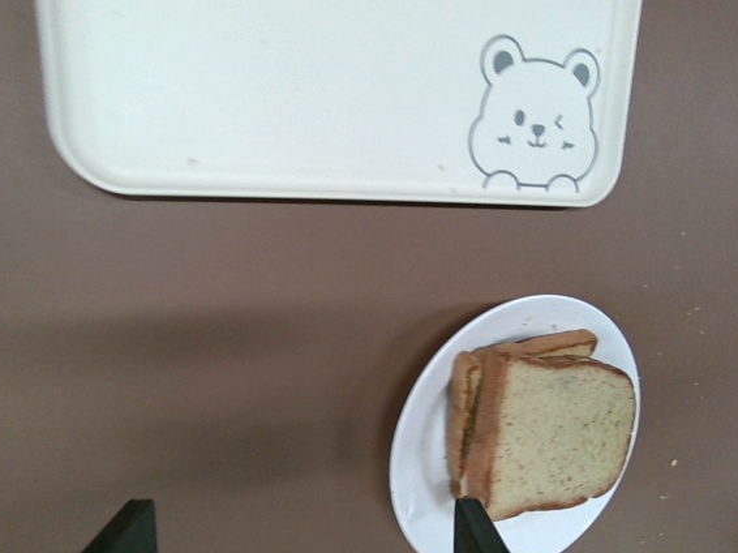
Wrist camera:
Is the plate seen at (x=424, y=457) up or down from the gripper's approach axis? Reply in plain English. For pointing at the plate seen at (x=424, y=457), the required vertical shift in the gripper's own frame is down.
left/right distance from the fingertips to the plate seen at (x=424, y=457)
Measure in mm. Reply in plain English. I need to move sideways to line up with the plate seen at (x=424, y=457), and the move is 73 millimeters to the right.
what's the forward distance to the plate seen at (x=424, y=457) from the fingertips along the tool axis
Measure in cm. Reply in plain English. The plate seen at (x=424, y=457) lies ahead of the gripper tips, along the gripper axis, by 19.8 centimeters.
